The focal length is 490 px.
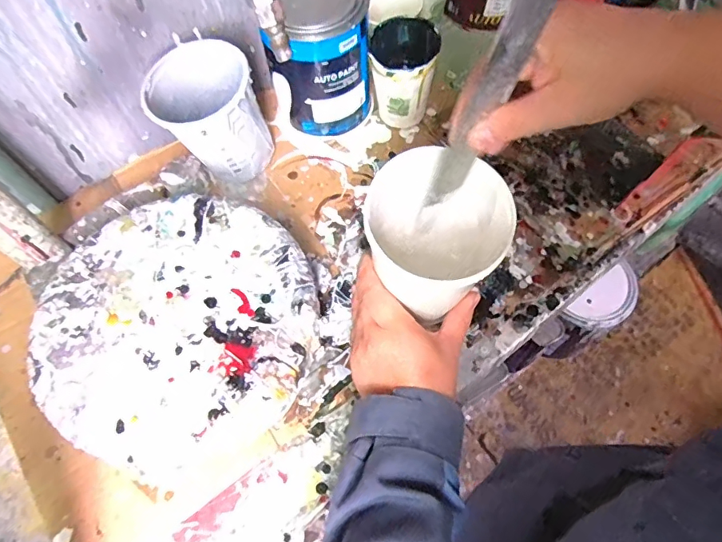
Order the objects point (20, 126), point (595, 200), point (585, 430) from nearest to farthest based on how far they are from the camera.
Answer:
1. point (20, 126)
2. point (595, 200)
3. point (585, 430)

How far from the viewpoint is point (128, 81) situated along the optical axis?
0.474m

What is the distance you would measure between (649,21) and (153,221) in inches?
15.18

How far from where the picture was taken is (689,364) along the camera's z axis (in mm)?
1316

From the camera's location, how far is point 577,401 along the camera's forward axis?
1.281 m

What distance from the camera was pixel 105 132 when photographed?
19.55 inches

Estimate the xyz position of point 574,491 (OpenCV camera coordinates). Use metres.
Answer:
(0.153, 0.157, 0.348)

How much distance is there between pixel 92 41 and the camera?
1.403ft

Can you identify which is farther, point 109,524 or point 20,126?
point 20,126

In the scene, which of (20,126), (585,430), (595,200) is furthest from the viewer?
(585,430)

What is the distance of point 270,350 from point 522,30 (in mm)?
266

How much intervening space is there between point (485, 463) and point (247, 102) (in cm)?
108.3

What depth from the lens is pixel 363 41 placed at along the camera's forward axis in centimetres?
46.5

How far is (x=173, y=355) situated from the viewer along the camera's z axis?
0.368 metres

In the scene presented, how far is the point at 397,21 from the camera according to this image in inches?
19.59

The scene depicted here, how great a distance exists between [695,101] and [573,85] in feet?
0.229

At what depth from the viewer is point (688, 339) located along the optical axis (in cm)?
134.0

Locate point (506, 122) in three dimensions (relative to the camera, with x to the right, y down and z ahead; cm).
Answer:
(8.9, -9.1, 29.7)

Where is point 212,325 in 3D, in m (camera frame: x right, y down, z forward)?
(-0.115, 0.042, 0.378)

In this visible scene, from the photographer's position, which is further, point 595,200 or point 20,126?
point 595,200

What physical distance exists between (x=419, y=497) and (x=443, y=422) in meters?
0.064

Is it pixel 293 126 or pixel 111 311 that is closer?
pixel 111 311

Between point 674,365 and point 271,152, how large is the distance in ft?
4.238
